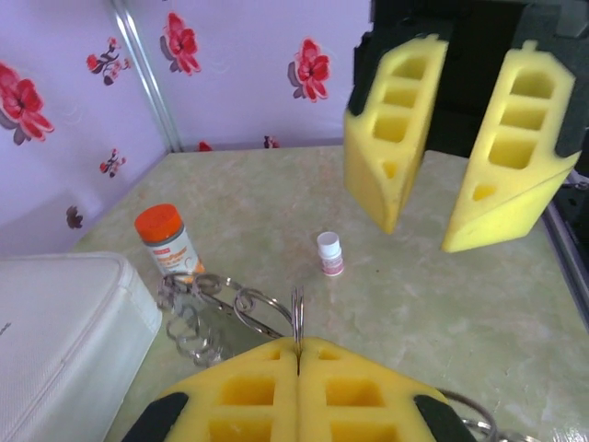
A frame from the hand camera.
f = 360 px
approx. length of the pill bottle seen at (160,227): 3.3 in.
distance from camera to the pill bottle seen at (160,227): 16.2 in.
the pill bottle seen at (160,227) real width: 1.8 in.
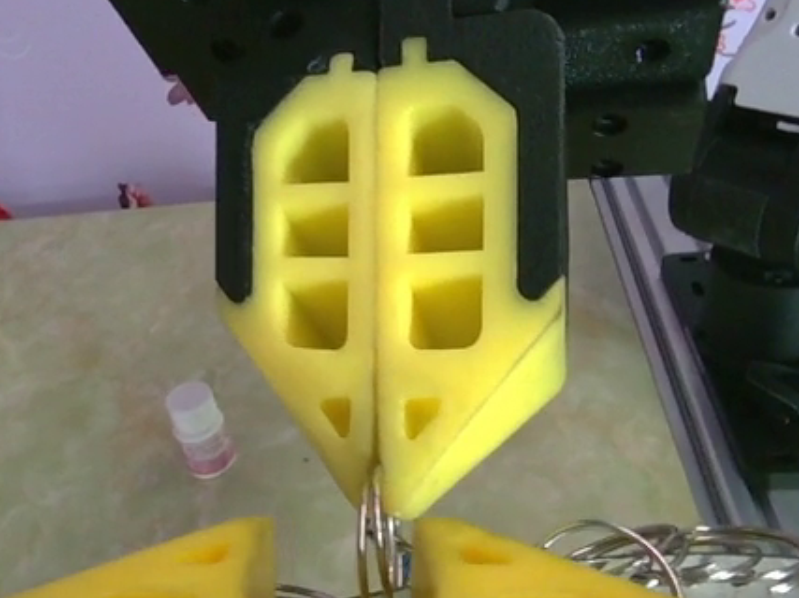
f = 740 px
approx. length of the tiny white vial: 2.2 in.
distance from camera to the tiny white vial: 15.6 in.
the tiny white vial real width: 1.1 in.
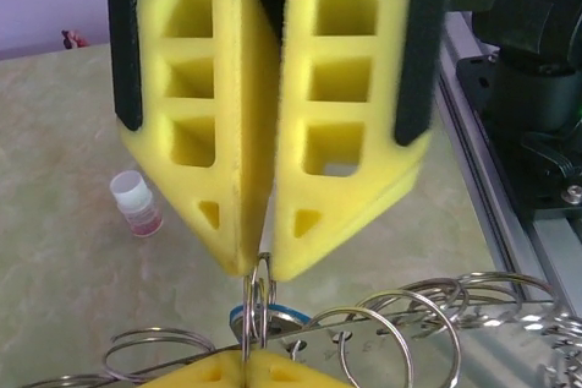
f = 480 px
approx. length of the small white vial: 2.2 in.
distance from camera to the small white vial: 14.2 in.
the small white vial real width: 1.0 in.
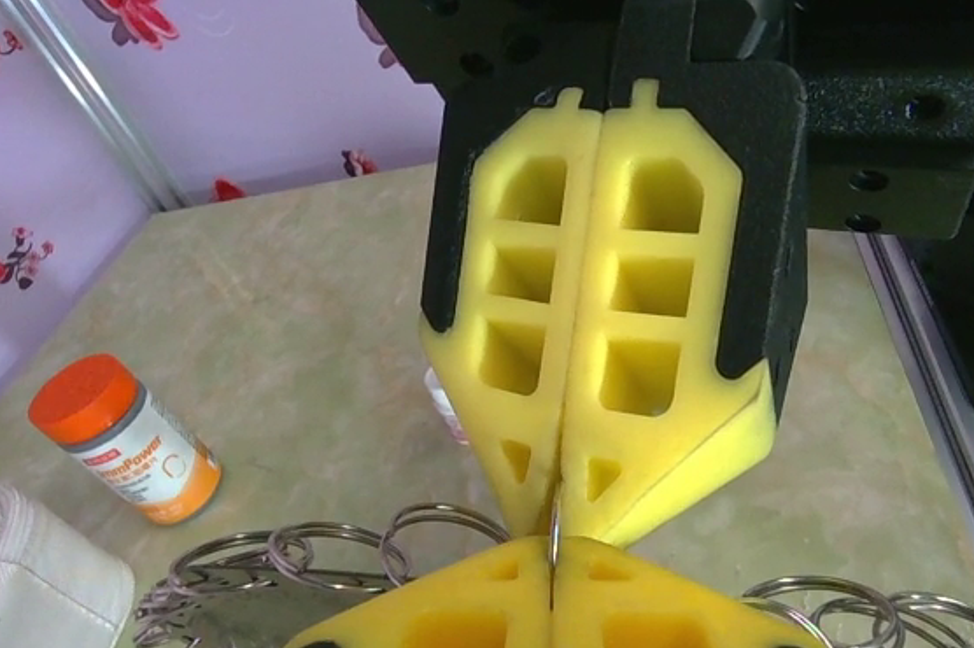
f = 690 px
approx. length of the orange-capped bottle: 4.5 in.
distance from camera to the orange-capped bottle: 14.5 in.
